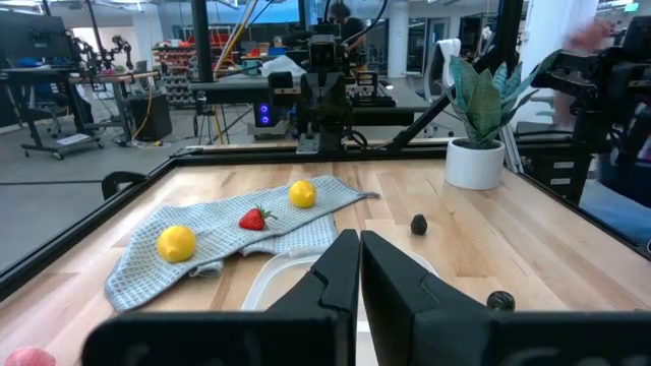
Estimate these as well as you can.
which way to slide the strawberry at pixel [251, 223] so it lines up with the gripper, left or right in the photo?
right

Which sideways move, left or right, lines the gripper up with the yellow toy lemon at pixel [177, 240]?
left

